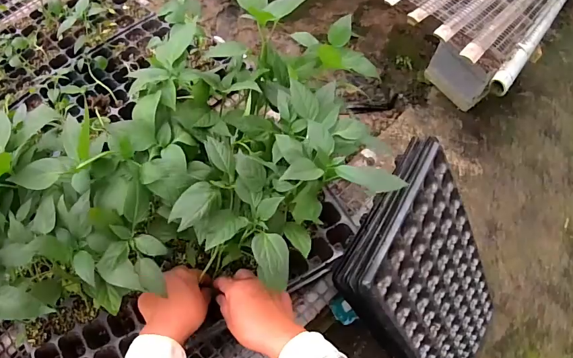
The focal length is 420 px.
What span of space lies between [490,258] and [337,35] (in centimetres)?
79.3

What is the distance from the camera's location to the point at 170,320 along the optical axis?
0.431 m

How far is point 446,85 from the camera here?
4.190 ft

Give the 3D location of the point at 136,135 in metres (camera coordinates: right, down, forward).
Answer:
(-0.160, -0.050, 0.426)

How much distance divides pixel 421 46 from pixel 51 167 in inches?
64.12

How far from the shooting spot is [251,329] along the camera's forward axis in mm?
444

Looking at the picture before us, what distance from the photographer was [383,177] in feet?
1.459

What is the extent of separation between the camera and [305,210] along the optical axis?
0.468 meters

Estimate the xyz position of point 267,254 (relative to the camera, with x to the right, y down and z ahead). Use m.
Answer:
(-0.019, 0.074, 0.404)

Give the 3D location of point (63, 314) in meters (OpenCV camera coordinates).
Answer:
(-0.326, 0.194, 0.521)

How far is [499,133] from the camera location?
126.4 centimetres

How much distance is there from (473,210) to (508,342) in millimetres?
383

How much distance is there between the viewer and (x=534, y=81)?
1.472 metres

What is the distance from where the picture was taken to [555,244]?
1.083m

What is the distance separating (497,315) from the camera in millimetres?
938
